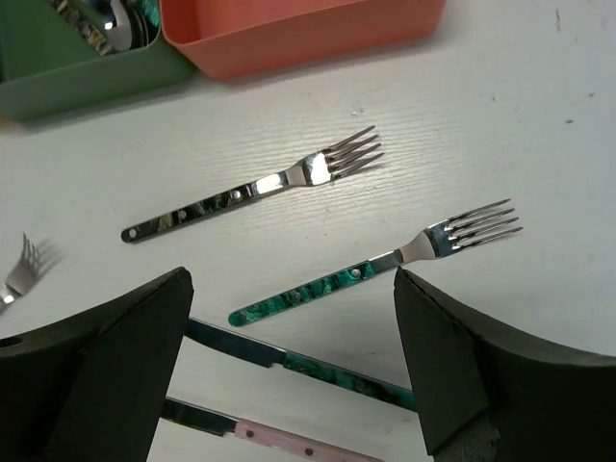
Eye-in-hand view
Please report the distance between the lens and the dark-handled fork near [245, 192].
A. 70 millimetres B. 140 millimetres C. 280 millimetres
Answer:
C
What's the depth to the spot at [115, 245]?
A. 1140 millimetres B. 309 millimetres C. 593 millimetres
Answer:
B
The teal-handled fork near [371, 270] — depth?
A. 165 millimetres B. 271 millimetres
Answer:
B
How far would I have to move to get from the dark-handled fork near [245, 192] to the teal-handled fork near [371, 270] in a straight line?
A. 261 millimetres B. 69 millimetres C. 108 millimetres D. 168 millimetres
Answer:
C
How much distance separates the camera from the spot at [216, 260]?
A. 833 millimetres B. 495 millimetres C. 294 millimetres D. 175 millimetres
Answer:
C
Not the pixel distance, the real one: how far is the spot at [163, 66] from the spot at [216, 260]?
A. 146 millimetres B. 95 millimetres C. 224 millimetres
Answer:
A
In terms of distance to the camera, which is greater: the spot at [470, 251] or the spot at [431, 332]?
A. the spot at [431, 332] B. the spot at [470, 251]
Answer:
B
